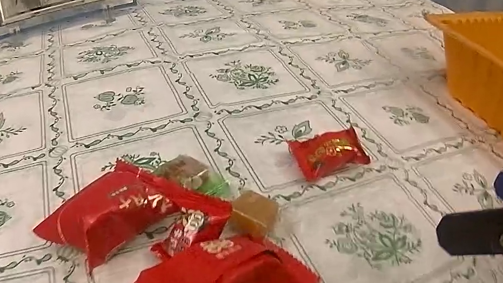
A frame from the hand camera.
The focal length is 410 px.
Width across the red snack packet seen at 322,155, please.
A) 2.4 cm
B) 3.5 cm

A

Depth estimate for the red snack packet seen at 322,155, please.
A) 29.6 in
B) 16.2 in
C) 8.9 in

C

